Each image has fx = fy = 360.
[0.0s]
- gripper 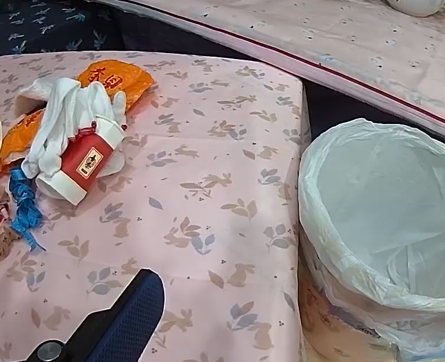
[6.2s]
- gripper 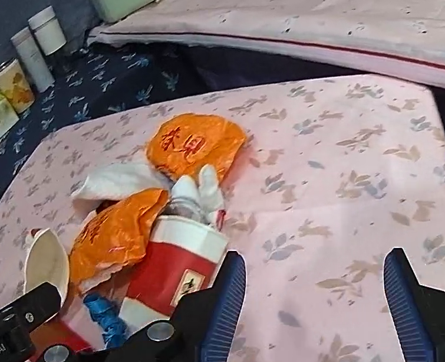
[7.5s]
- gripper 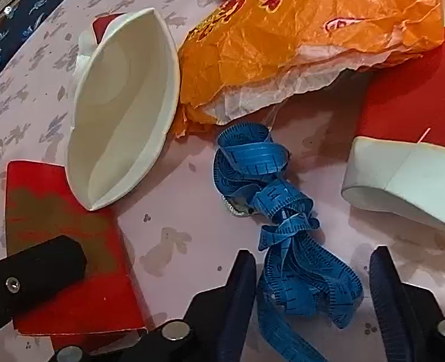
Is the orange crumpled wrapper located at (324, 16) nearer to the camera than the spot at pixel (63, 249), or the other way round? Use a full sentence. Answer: Comparing how far the spot at pixel (63, 249) and the orange crumpled wrapper located at (324, 16) are from the camera, the nearer is the orange crumpled wrapper located at (324, 16).
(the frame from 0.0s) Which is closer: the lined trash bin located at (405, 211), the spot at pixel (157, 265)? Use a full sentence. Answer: Comparing how far the lined trash bin located at (405, 211) and the spot at pixel (157, 265) are from the camera, the nearer is the spot at pixel (157, 265).
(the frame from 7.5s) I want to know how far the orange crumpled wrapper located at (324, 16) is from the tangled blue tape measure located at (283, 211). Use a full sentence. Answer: The direct distance between the orange crumpled wrapper located at (324, 16) and the tangled blue tape measure located at (283, 211) works out to 6 cm.
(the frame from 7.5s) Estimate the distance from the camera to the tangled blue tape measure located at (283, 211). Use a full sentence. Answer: Along the camera's viewing axis, the tangled blue tape measure located at (283, 211) is 12 cm out.
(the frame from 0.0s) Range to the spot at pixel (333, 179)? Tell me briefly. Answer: The spot at pixel (333, 179) sits 42 cm from the camera.
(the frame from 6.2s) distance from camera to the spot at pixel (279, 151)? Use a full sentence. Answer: From where the picture was taken, the spot at pixel (279, 151) is about 37 cm away.
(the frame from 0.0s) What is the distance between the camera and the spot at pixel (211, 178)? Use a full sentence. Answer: The estimated depth of the spot at pixel (211, 178) from the camera is 38 cm.
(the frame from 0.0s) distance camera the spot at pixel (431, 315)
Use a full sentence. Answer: The spot at pixel (431, 315) is at a depth of 25 cm.
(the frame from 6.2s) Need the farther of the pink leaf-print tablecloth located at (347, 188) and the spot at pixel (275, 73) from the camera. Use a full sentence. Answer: From the camera's viewpoint, the farther of the pink leaf-print tablecloth located at (347, 188) and the spot at pixel (275, 73) is the spot at pixel (275, 73).
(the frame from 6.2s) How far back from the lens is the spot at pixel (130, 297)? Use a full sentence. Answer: The spot at pixel (130, 297) appears at a camera distance of 26 cm.
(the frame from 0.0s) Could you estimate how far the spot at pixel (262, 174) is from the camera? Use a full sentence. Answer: The distance from the camera to the spot at pixel (262, 174) is 38 cm.
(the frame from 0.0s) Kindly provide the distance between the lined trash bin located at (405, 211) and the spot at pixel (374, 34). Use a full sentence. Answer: A straight line from the lined trash bin located at (405, 211) to the spot at pixel (374, 34) would be 34 cm long.
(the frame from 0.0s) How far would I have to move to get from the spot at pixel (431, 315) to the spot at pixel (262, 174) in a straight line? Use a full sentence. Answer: The straight-line distance between the spot at pixel (431, 315) and the spot at pixel (262, 174) is 21 cm.
